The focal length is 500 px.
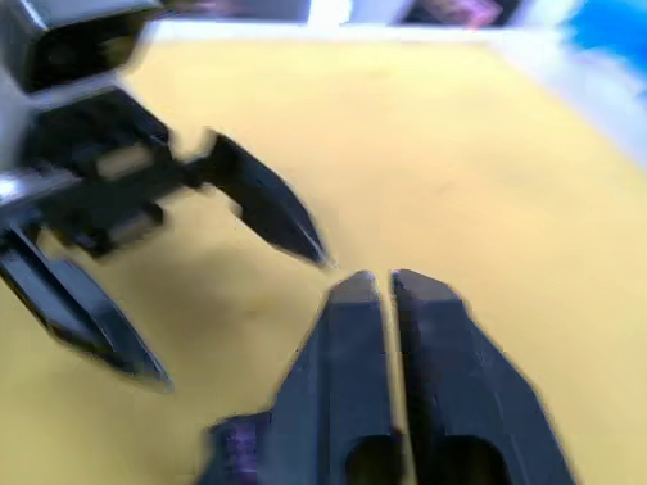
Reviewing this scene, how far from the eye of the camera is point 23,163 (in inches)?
6.91

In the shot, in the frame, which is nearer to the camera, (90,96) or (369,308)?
(369,308)

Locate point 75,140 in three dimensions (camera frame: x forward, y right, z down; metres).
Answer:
(0.174, -0.085, -0.035)

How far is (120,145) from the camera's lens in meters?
0.180

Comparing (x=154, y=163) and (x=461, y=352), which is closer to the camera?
(x=461, y=352)

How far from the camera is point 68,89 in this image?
0.167m

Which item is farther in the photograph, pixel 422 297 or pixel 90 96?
pixel 90 96

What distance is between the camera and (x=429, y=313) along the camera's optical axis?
7.8cm

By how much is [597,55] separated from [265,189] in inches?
15.54

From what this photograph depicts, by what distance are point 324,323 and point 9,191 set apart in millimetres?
135

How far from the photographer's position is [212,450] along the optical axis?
0.529 feet

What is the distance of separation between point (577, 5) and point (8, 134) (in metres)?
0.492

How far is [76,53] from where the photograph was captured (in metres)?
0.152

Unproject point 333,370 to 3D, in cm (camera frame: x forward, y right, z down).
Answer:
(6.7, 0.1, 1.7)

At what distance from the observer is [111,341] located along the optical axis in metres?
0.145

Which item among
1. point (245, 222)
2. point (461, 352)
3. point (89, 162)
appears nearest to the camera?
point (461, 352)

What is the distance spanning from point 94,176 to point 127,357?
0.227 ft

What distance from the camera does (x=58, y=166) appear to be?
174 millimetres

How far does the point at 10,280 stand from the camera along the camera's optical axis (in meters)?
0.156

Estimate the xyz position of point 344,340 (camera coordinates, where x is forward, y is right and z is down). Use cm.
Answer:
(7.2, 0.3, 1.4)

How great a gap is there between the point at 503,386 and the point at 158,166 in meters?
0.165

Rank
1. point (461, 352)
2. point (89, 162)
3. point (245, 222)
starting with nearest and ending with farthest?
point (461, 352) < point (89, 162) < point (245, 222)

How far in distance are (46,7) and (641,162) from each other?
1.390ft
